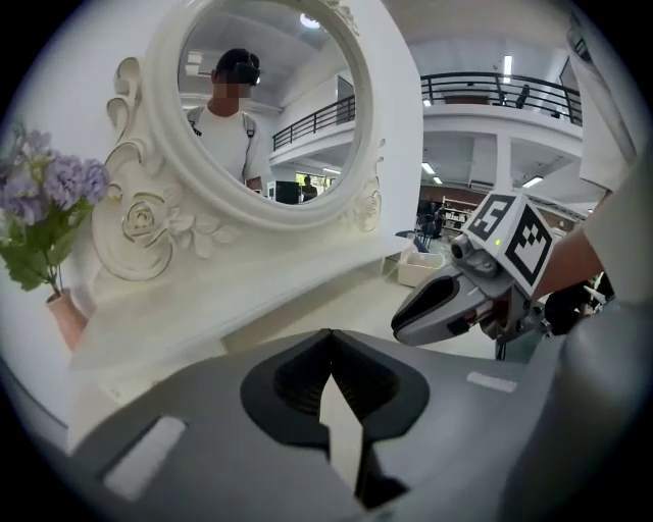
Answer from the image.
**How far from the camera would you say the spot at (385, 190) is?**
53.5 centimetres

**Depth reading at the spot at (454, 144)?**
202.2 centimetres

**For this image, is the camera closer to the spot at (252, 337) or not, when compared with the spot at (381, 292)?**
yes

**Please determine how far apart the spot at (321, 290) and the spot at (454, 144) are.**
367.7 centimetres

**Out of the spot at (272, 306) and the spot at (370, 140), which is closer in?**
the spot at (272, 306)

**I want to know how far the spot at (321, 290) is from the camera.**
35.1 centimetres

